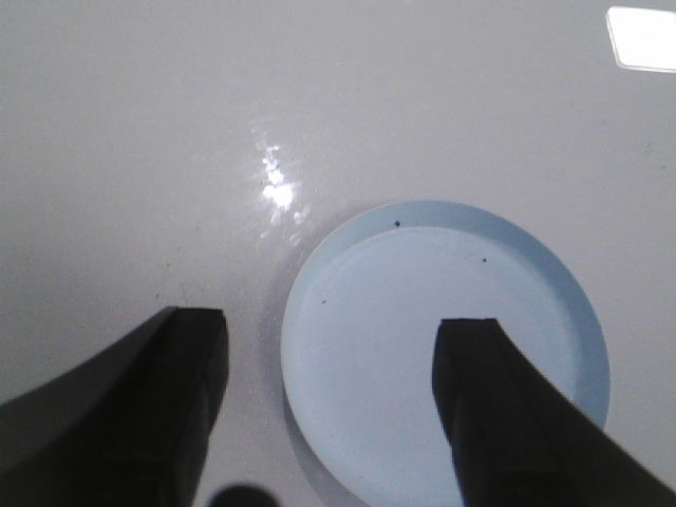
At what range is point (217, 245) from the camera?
1.068 feet

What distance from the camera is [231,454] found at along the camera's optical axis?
0.28 metres

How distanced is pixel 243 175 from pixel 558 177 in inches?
8.68

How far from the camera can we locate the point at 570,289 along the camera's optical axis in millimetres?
321

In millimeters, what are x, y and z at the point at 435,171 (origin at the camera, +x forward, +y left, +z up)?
(363, -68, 41)

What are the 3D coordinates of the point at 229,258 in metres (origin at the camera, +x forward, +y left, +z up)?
(0.322, 0.068, -0.018)

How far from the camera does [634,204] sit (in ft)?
1.19

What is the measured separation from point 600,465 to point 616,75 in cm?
41.9

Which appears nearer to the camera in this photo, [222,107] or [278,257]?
[278,257]

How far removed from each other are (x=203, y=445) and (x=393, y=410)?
21.5cm

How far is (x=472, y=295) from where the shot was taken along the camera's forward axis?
0.33 metres

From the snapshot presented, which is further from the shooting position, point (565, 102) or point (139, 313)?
point (565, 102)

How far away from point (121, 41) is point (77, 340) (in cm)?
22.6

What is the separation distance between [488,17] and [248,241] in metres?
0.28

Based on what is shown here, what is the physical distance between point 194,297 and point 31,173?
0.454 ft

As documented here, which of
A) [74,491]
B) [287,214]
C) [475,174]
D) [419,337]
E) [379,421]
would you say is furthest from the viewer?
[475,174]

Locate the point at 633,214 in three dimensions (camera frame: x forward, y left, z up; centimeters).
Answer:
(36.0, -20.3, 1.0)

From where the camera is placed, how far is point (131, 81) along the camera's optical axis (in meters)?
0.38

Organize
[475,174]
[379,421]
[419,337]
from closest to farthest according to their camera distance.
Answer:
[379,421], [419,337], [475,174]

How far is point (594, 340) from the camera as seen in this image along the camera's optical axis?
12.40 inches

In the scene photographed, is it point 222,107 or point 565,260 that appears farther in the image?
point 222,107

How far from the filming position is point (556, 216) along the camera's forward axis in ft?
1.17

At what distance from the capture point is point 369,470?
27.7 centimetres
